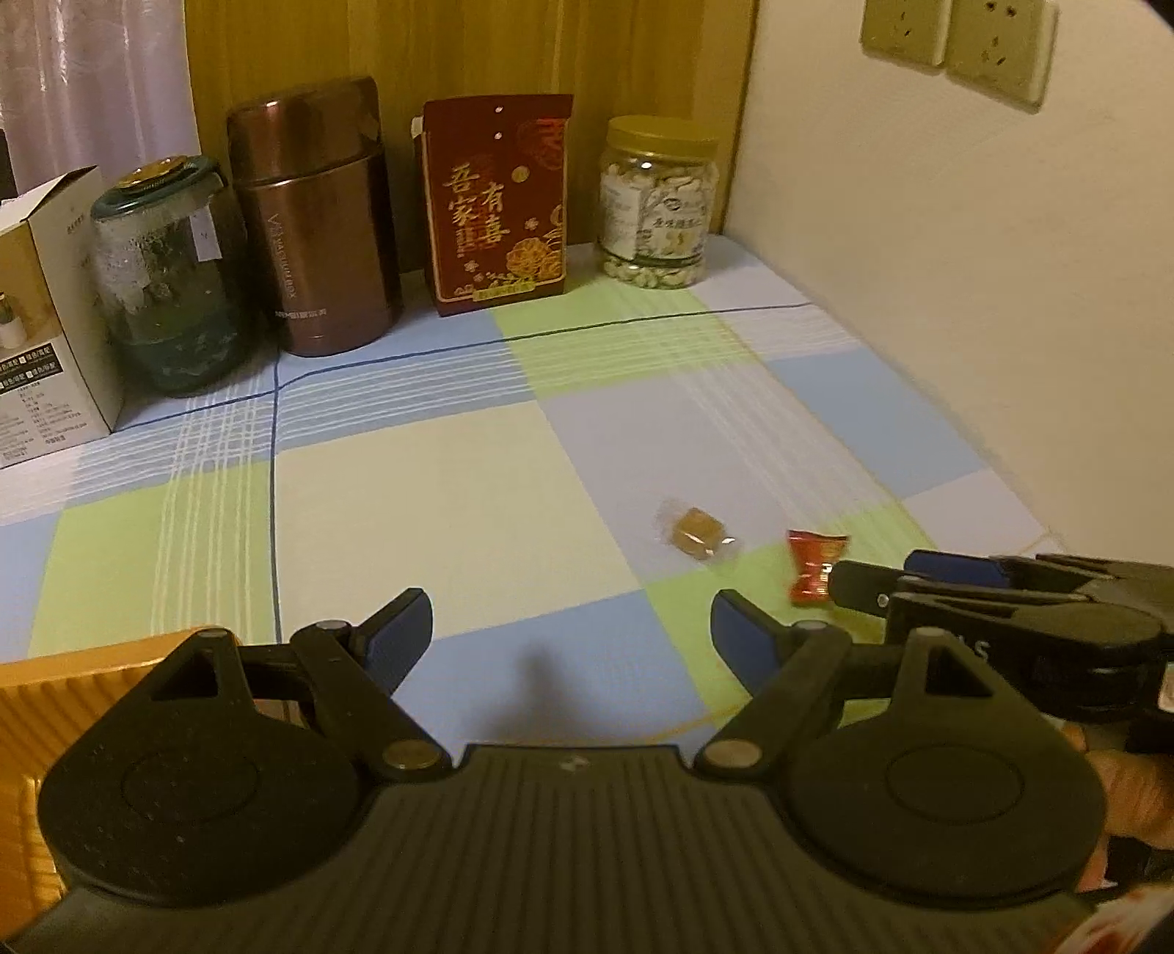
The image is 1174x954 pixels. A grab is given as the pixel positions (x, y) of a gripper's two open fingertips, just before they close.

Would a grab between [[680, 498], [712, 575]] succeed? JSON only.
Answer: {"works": true}

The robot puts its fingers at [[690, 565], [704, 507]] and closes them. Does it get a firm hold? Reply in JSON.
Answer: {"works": true}

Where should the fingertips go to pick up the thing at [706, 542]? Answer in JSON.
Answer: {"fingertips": [[688, 567], [706, 506]]}

